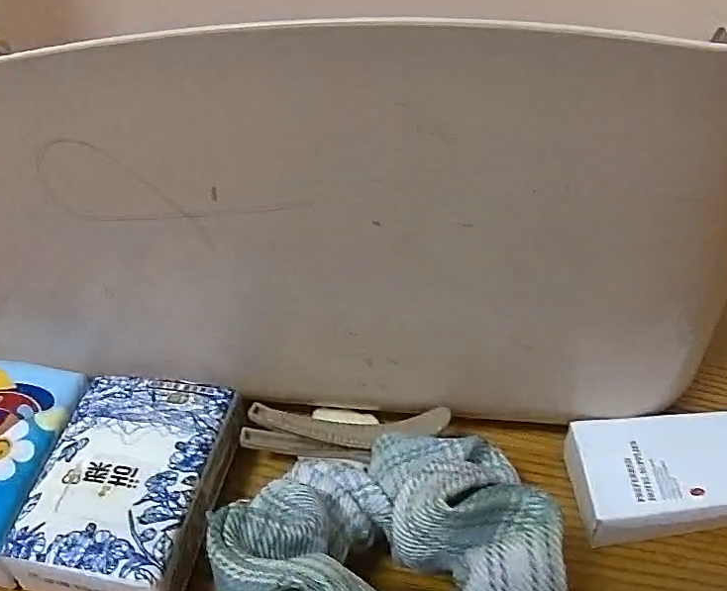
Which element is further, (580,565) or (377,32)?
(580,565)

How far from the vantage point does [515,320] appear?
16.5 centimetres

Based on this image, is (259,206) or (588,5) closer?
(259,206)

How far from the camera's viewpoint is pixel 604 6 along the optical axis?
0.933 feet

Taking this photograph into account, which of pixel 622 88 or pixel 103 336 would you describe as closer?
pixel 622 88

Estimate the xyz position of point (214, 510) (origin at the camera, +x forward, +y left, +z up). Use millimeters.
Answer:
(185, 40, -54)

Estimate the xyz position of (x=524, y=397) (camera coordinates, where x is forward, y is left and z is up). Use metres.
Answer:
(0.183, -0.041, -0.025)

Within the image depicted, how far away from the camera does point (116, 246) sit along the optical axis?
169mm

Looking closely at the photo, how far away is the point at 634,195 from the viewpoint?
13.7cm

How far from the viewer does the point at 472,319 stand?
167 millimetres

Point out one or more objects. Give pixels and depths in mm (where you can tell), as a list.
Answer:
- white card box (681, 468): 168 mm
- green plaid scrunchie (394, 578)

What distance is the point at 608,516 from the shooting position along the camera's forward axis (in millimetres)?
160

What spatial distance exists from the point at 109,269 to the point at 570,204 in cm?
10.8

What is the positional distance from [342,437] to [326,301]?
0.040 meters

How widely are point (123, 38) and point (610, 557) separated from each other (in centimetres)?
16.0

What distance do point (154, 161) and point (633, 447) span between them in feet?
0.433

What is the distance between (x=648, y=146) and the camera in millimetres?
129

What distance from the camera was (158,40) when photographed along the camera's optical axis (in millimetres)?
129
